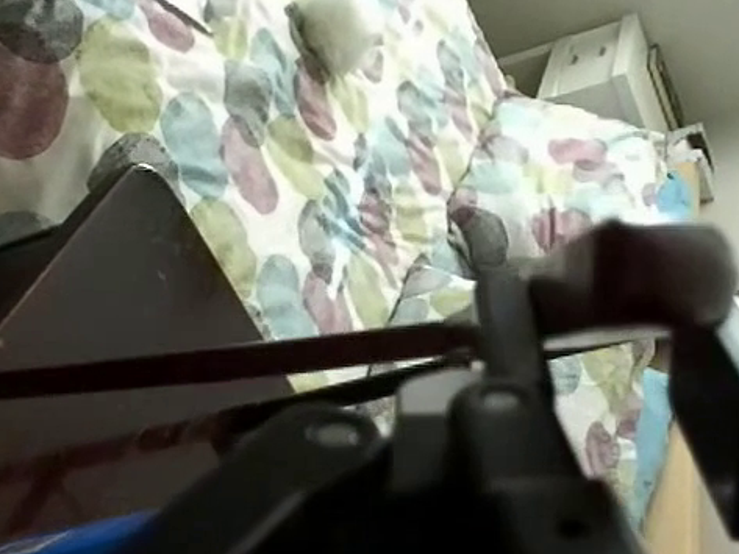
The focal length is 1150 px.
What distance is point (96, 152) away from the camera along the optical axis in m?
1.349

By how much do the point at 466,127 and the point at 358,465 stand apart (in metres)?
2.643

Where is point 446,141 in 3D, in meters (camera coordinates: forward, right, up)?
(2.562, 0.173, 0.307)

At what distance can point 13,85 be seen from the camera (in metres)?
1.289

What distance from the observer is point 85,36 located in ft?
4.467

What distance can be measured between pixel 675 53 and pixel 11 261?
319.2 cm

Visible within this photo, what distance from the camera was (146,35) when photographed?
148.6 cm

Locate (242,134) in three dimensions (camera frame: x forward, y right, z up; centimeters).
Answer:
(165.5, -18.2, 20.7)

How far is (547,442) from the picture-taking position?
121 millimetres

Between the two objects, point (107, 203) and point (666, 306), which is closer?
point (666, 306)

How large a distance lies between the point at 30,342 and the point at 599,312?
1.481 ft

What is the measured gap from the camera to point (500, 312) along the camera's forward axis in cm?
15.3

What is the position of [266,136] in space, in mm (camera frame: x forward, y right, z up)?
(1728, -155, 214)

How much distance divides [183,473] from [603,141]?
226.0cm

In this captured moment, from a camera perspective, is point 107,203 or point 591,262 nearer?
point 591,262

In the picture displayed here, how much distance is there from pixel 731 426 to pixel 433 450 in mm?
45

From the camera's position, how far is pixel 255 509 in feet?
0.358

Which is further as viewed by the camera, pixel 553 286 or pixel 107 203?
pixel 107 203

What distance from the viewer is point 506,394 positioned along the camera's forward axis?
13.1cm

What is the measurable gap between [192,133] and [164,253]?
870mm

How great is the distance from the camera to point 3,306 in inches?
23.11
